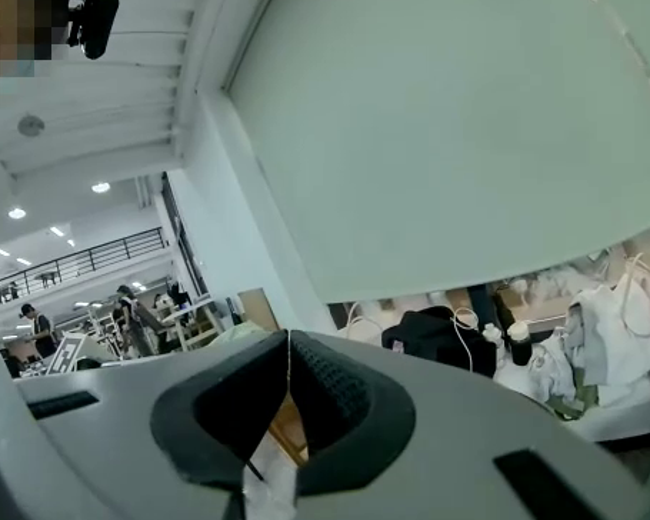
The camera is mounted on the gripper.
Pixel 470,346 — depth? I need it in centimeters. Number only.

60.8

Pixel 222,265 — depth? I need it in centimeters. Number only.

202.2

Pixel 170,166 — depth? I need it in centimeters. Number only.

184.9

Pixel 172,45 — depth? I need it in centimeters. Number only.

84.4

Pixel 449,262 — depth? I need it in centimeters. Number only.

76.9

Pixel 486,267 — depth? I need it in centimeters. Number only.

68.2

